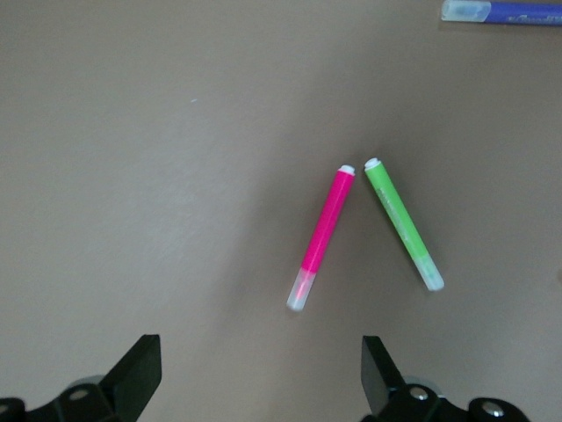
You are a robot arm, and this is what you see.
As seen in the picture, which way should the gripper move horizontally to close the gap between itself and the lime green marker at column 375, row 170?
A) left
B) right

B

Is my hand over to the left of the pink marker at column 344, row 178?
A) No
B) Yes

B

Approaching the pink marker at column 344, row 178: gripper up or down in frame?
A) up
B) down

A

